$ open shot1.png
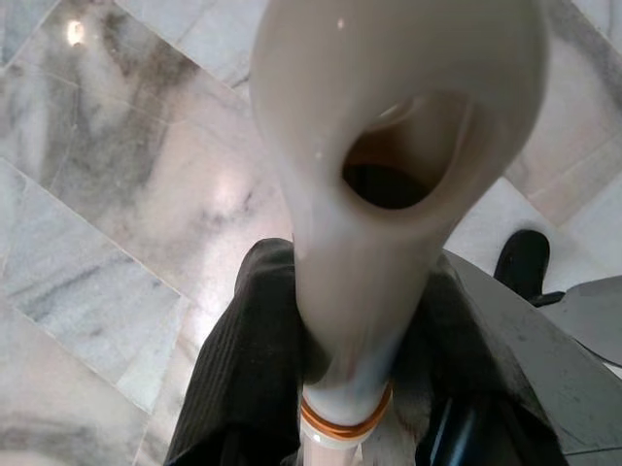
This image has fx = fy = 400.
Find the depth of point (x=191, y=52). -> 62.1 centimetres
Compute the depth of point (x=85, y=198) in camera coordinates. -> 66.8 centimetres
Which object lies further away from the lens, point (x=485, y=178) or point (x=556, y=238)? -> point (x=556, y=238)
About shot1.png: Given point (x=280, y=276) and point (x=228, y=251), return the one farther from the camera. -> point (x=228, y=251)
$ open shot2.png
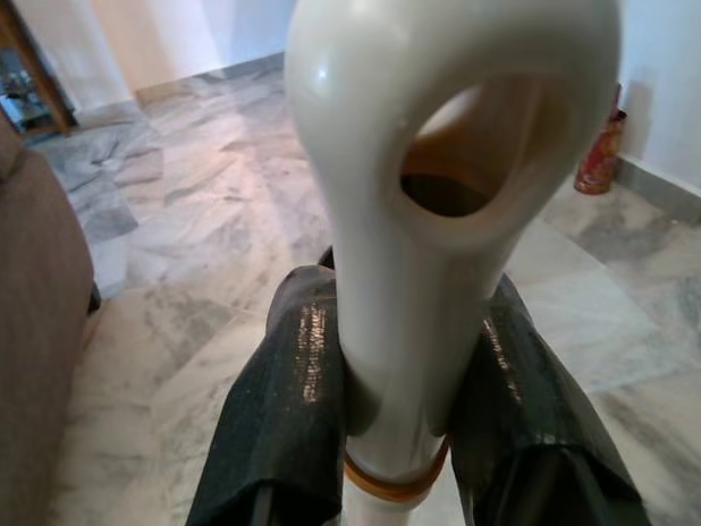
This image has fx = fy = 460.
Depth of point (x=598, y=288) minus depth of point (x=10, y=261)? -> 18.1 centimetres
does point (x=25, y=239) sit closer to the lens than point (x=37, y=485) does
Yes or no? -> no
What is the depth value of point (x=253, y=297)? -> 122.9 centimetres
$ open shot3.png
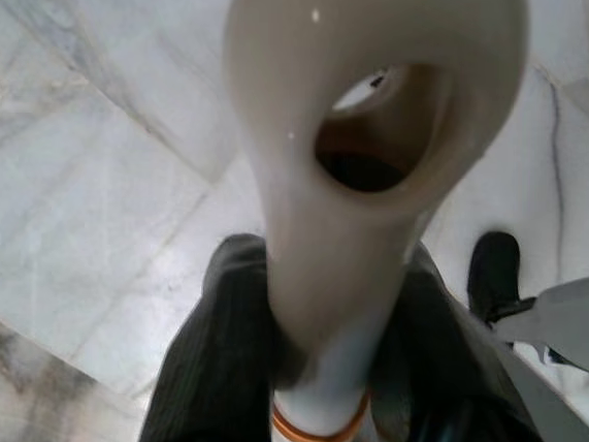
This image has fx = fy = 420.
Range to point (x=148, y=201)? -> 60.1 centimetres
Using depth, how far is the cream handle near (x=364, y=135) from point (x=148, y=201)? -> 58.3 centimetres
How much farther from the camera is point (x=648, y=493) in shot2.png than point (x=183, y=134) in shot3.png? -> 16.1 centimetres
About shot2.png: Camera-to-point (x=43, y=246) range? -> 97.6 centimetres
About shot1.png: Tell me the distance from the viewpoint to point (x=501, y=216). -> 60.0 centimetres
